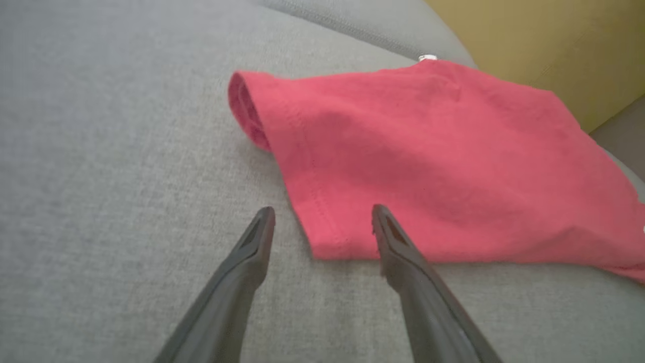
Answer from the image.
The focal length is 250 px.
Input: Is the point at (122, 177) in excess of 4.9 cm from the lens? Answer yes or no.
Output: Yes.
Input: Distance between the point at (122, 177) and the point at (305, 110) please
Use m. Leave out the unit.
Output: 0.090
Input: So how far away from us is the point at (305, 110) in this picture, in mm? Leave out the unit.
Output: 123
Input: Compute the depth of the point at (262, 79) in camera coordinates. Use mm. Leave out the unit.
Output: 125
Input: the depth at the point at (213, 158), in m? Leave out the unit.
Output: 0.129
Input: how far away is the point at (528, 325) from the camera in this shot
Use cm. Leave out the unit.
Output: 13.7
